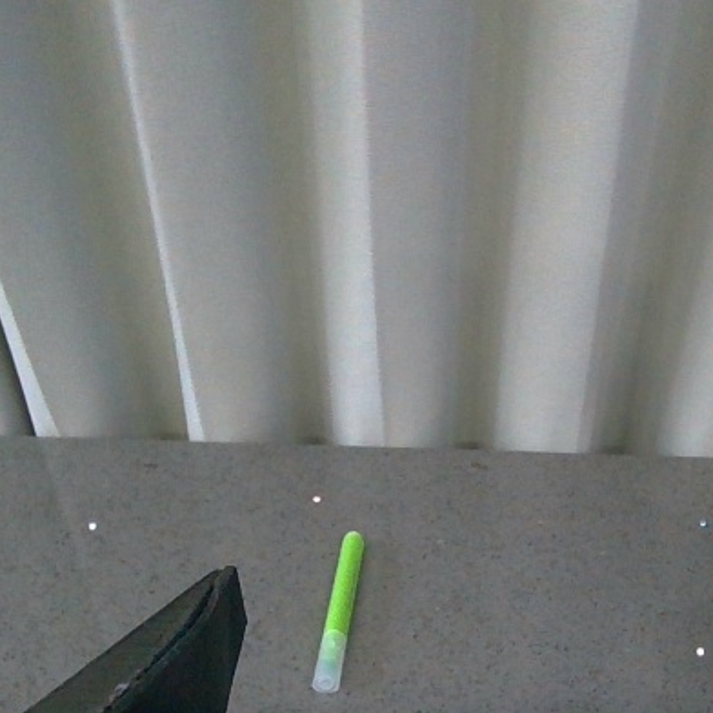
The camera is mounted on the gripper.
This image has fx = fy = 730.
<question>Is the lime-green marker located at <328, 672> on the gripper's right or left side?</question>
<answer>left</answer>
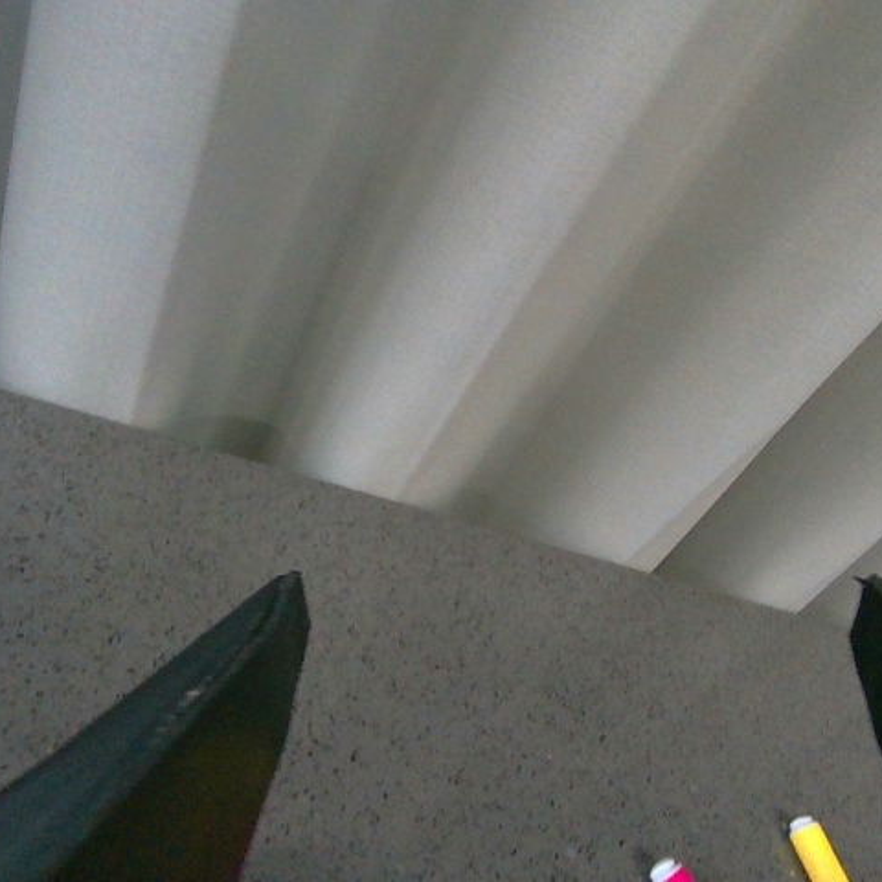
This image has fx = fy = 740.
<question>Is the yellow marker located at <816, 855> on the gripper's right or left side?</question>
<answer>right</answer>
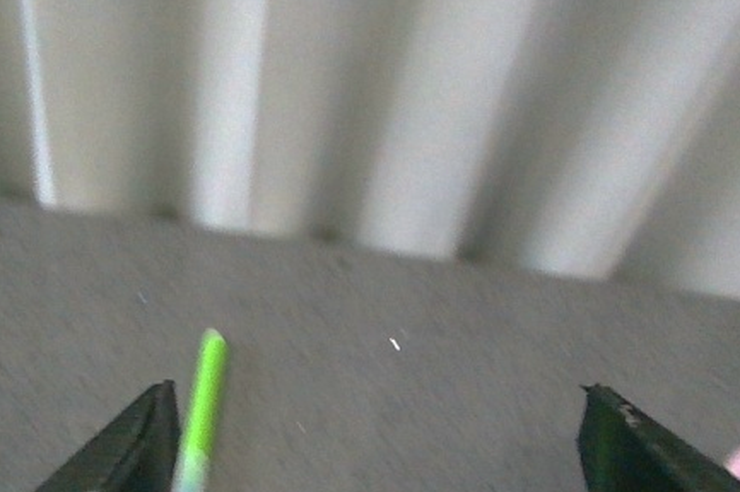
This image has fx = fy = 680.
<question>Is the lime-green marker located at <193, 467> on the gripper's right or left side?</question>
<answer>left</answer>
